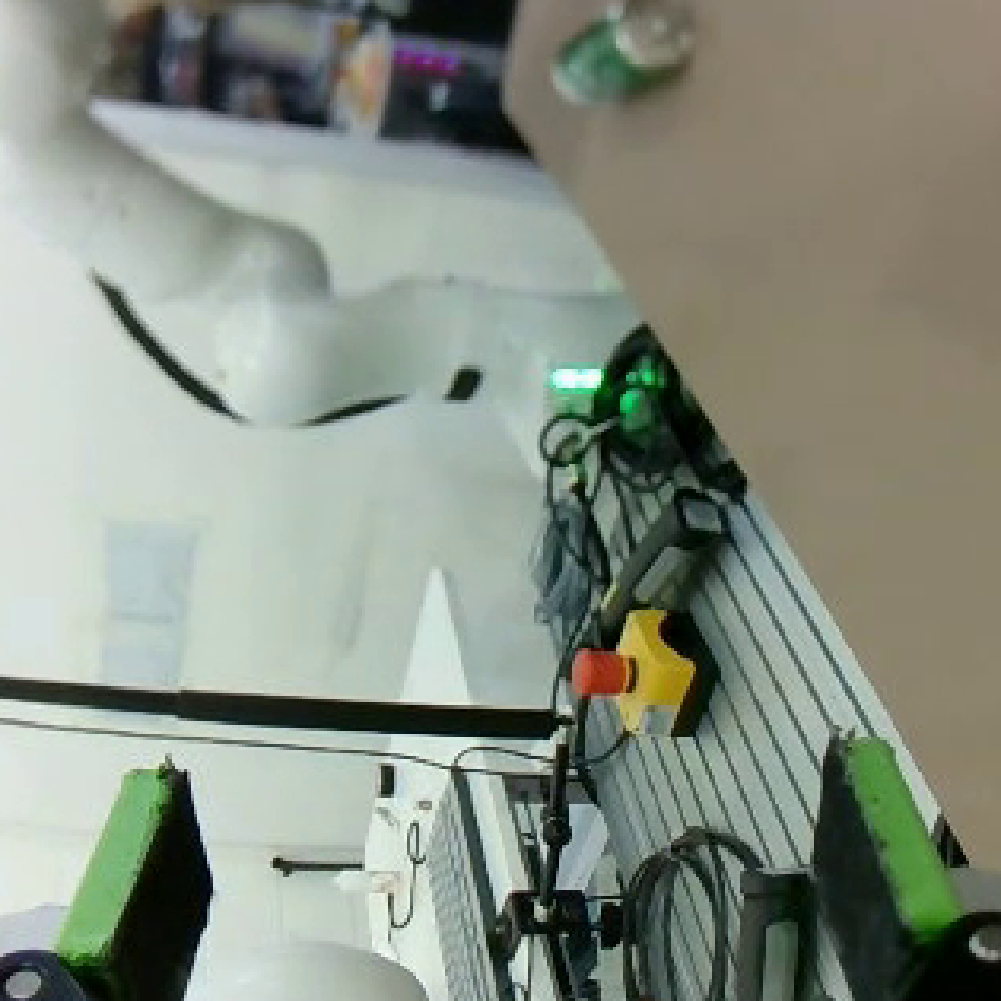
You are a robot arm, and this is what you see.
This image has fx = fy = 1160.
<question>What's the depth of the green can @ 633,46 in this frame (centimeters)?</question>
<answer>69.5 cm.</answer>
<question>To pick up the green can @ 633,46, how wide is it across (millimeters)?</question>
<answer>56 mm.</answer>
